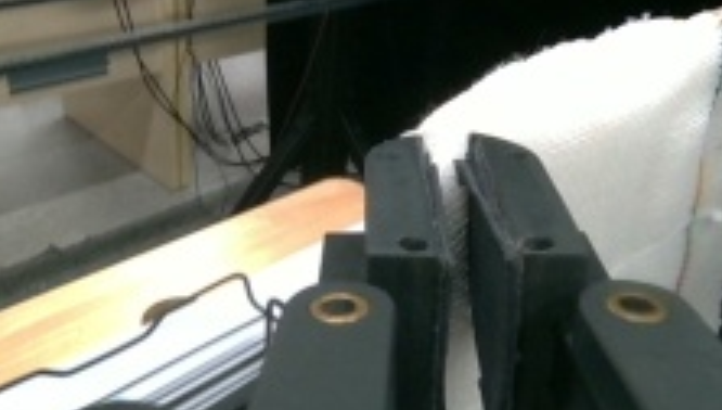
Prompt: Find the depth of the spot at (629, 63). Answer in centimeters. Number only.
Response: 15.4

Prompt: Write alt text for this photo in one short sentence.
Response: A black two-fingered gripper holds up a piece of white fabric near a wooden surface.

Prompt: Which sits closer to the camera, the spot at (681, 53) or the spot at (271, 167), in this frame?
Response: spot at (681, 53)

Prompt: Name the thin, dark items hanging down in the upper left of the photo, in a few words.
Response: Black cables

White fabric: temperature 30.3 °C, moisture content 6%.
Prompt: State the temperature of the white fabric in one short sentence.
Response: The white fabric's temperature is 30.3 °C.

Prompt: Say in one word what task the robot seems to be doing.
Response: Folding

